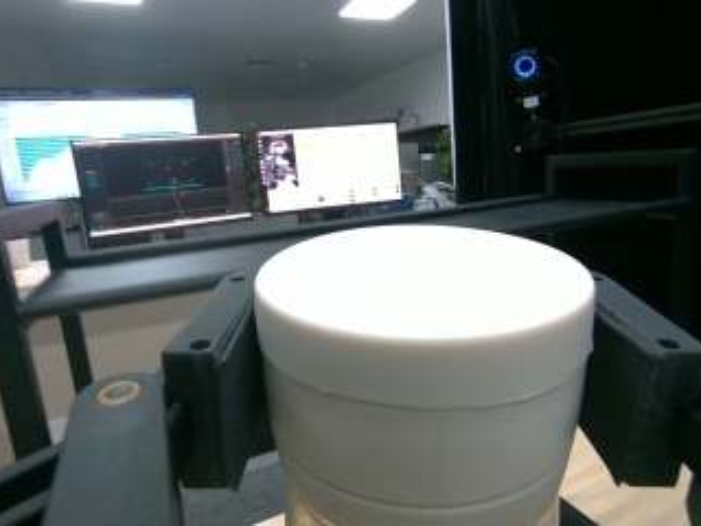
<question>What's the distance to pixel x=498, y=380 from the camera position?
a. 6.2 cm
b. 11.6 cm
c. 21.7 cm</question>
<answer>a.</answer>
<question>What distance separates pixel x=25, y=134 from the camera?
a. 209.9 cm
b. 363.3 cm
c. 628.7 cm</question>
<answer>b.</answer>
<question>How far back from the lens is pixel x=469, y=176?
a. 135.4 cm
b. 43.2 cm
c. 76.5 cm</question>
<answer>a.</answer>
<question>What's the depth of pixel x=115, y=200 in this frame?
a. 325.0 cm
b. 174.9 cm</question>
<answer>b.</answer>
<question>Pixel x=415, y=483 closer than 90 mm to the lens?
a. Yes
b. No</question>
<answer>a.</answer>
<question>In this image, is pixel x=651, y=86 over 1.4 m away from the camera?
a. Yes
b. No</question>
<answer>b.</answer>
